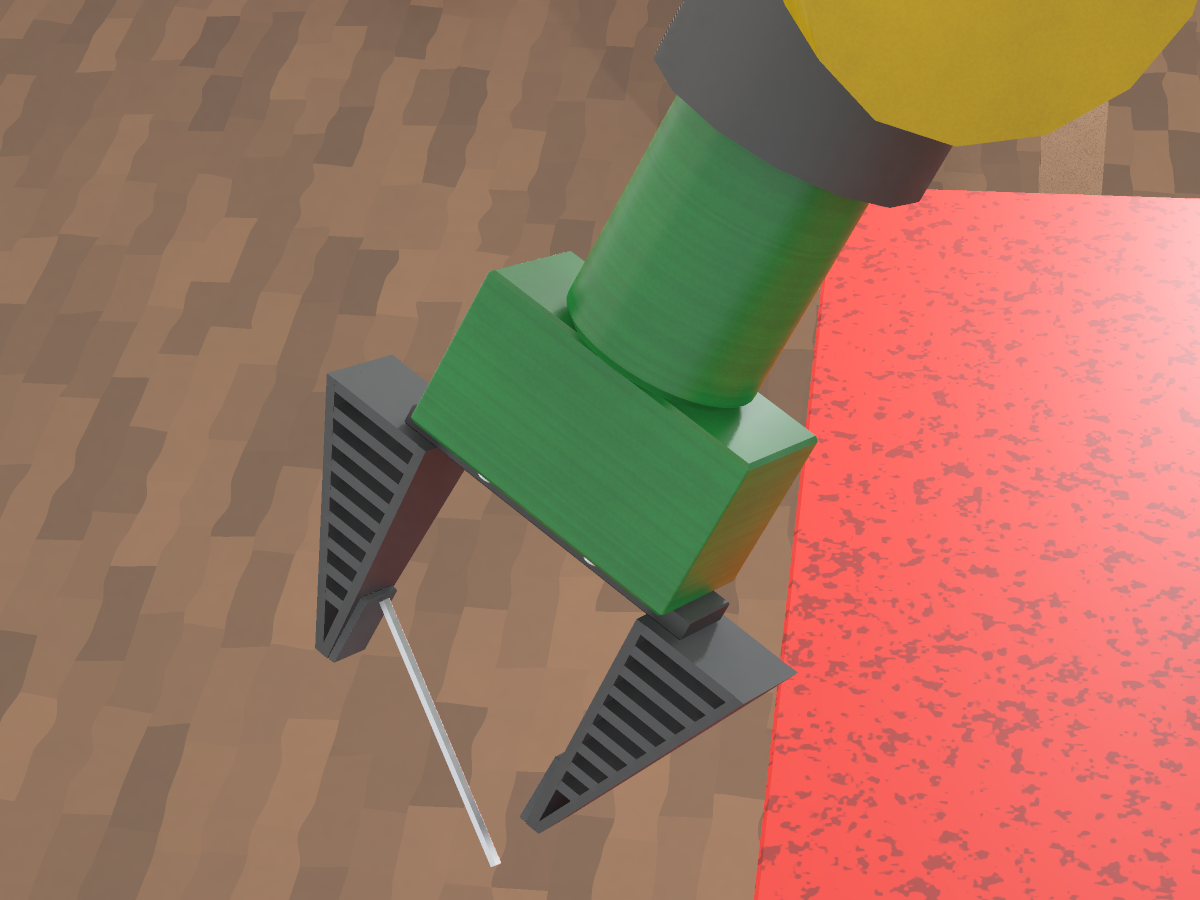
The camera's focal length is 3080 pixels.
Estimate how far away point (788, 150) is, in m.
0.678
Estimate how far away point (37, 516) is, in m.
2.935
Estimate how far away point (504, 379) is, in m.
0.739
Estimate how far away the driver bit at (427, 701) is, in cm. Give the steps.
Real size ≈ 7.4 cm
Edge pixels: (384, 599), (496, 865)
Apparent size = √((496 - 384)² + (865 - 599)²) = 289 px
Distance = focal length × real size / apparent size = 3080 × 7.4 / 289 = 78.9 cm
